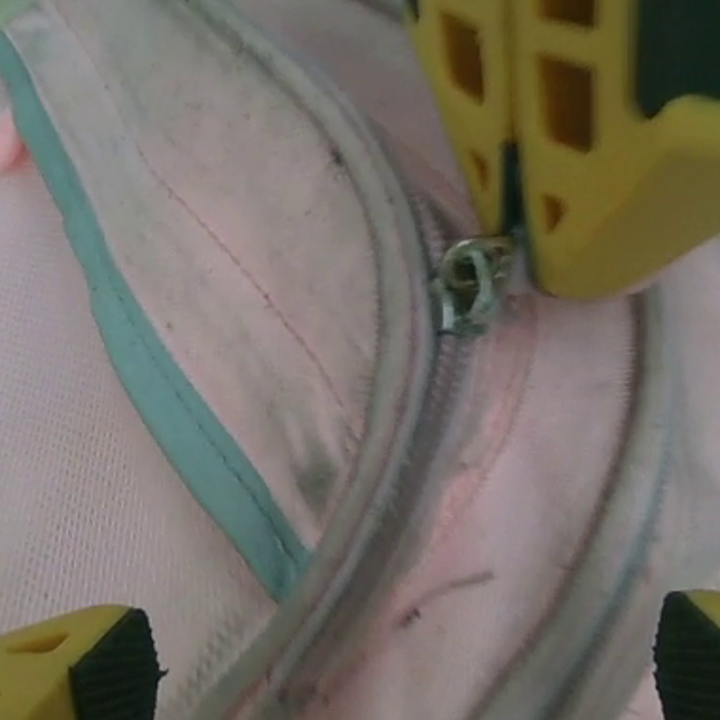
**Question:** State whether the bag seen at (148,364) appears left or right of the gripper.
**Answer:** Left

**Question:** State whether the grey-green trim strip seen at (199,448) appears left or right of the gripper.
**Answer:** Left

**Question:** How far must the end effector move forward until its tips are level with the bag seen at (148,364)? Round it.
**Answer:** 0.05 metres

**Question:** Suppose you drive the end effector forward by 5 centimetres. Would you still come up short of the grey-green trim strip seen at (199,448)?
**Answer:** No

